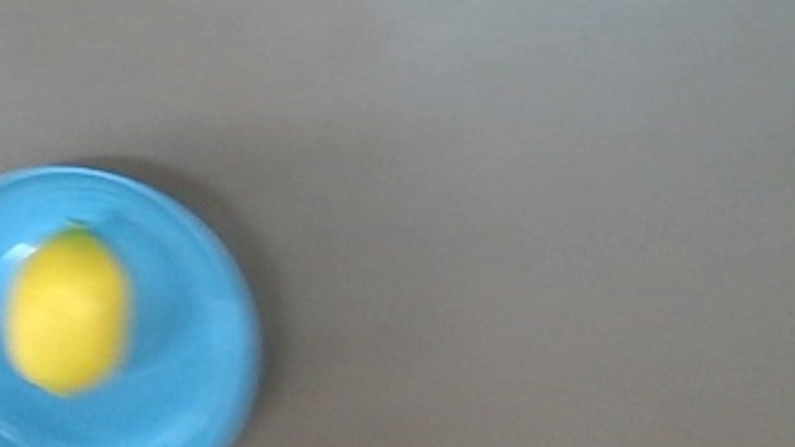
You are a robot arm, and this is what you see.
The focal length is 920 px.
Q1. After setting the jaws for the lemon and then reaching for the blue plate at pixel [124, 443], is the jaw gap too wide or too narrow?
A1. too narrow

Q2. If the length of the blue plate at pixel [124, 443] is found by multiplying the length of the lemon by some factor, would a factor bigger than 1 be wrong?
A2. no

Q3. If you faced the camera, which of your ears, right or left, would be farther from the lemon?
A3. left

